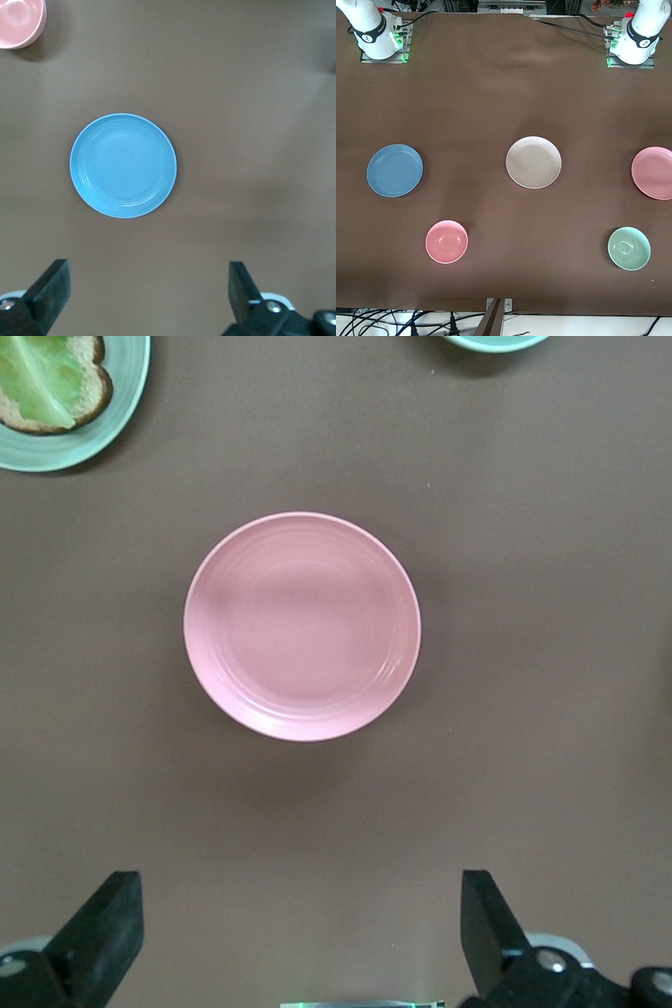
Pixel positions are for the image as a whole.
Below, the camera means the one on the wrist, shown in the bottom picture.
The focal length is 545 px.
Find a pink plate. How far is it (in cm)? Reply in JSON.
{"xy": [301, 626], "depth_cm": 47.5}
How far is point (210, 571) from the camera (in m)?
0.44
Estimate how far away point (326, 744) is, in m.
0.52
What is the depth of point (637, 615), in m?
0.47
